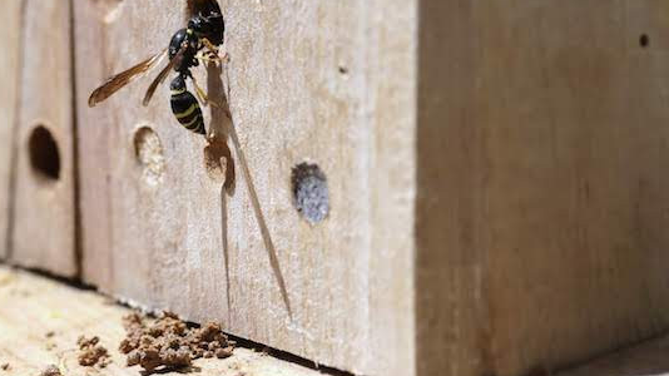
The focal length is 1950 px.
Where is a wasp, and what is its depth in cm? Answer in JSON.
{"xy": [179, 63], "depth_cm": 16.7}
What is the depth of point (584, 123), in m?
0.156
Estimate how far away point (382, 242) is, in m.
0.151
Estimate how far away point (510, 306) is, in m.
0.152
